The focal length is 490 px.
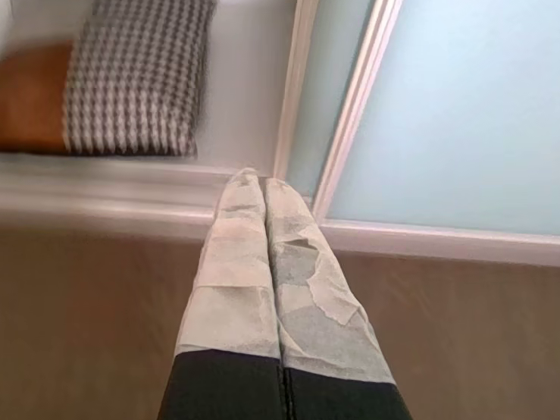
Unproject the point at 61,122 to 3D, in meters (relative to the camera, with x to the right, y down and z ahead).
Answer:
(-0.375, -0.151, 0.798)

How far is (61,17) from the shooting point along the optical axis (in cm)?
88.0

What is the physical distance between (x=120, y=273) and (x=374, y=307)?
0.463 metres

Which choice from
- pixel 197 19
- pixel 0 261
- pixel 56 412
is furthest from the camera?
pixel 197 19

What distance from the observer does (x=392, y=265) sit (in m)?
0.941

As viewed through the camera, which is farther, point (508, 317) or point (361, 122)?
point (508, 317)

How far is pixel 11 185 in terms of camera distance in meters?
0.847

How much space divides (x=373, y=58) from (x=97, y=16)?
23.87 inches

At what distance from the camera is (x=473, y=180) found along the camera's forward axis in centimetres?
75.9

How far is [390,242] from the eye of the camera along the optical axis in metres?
0.913

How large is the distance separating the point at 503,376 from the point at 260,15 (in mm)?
867

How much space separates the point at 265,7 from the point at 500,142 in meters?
0.652

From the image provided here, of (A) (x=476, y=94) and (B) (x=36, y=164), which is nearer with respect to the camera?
(A) (x=476, y=94)

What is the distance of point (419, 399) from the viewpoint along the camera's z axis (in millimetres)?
833

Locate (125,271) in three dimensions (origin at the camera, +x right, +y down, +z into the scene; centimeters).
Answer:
(-28.6, 11.4, 86.9)

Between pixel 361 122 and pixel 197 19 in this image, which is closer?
pixel 361 122

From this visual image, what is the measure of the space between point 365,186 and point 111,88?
1.493 feet

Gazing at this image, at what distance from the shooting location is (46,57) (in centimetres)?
82.3

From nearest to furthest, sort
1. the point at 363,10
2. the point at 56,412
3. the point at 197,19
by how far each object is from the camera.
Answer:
the point at 363,10 < the point at 56,412 < the point at 197,19

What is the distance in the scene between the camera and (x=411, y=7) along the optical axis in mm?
498

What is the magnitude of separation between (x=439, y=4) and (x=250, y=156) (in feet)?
1.576

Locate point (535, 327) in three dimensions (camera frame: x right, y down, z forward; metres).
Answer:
(0.449, 0.209, 0.927)

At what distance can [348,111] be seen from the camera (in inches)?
25.01
